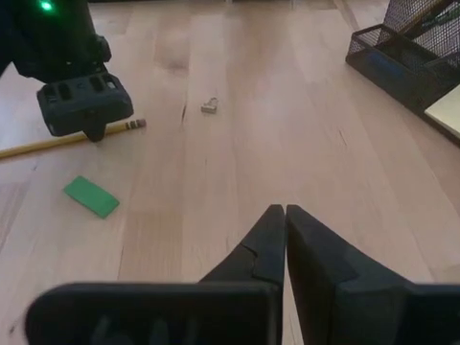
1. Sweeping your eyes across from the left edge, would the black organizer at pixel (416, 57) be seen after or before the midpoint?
after
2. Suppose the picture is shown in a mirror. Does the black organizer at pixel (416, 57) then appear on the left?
yes
